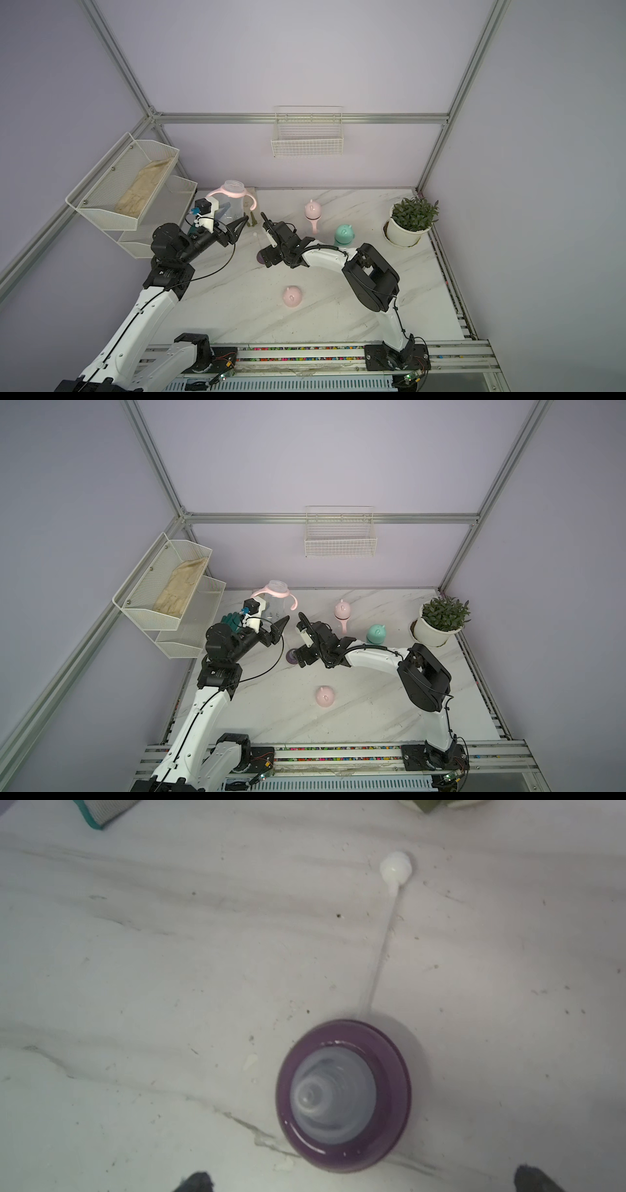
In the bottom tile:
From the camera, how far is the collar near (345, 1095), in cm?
14.3 cm
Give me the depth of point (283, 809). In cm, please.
24.9 cm
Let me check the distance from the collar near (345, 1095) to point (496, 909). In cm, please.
13.0 cm
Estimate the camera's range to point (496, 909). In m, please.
0.177 m
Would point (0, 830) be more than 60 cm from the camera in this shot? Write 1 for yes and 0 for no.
0
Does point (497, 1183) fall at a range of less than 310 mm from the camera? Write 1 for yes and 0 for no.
1
